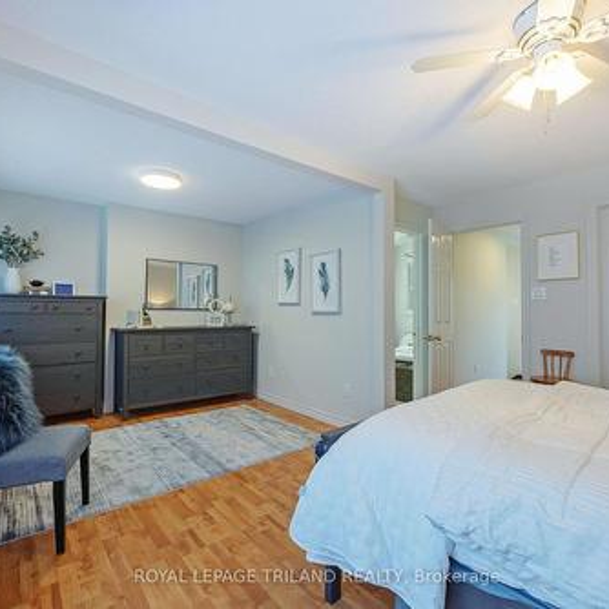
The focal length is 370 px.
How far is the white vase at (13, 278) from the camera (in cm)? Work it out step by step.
Edges: (13, 266), (13, 293)
Real size: about 25.9 cm
Size in pixels = 293 - 266 = 27 px
Depth = focal length * real size / size in pixels = 370 * 25.9 / 27 = 354.9 cm
